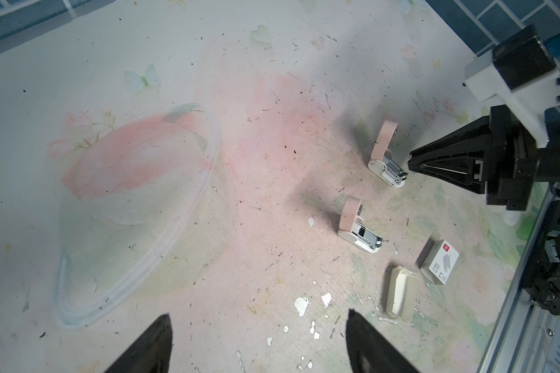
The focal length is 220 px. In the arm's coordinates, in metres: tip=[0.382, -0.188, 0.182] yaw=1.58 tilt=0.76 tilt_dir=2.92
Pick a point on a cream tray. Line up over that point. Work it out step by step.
Cream tray: at (400, 296)
Where the gripper would land: (224, 283)
Gap right in the picture ≈ 0.240 m
Gap up in the picture ≈ -0.022 m
Picture right, in the arm's axes = (cos(yaw), sin(yaw)) = (cos(1.58), sin(1.58)) = (-0.009, 1.000)
Picture up, in the arm's axes = (-sin(yaw), cos(yaw)) = (-1.000, -0.009)
Move = gap right × picture right + gap up × picture up = 0.240 × (-0.009, 1.000) + (-0.022) × (-1.000, -0.009) = (0.020, 0.240) m
New position = tip + move = (0.382, -0.188) + (0.020, 0.240) = (0.402, 0.052) m
Length of the move = √(0.020² + 0.240²) = 0.241 m
Lined up before moving (within 0.02 m)? 0.241 ≥ 0.02, so no
